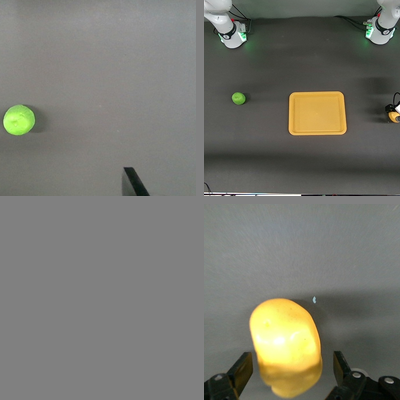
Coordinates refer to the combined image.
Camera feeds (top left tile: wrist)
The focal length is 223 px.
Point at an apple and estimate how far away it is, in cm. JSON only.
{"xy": [19, 119], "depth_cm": 53.9}
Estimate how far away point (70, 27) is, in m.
0.548
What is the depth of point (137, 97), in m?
0.584
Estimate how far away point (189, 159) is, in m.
0.619
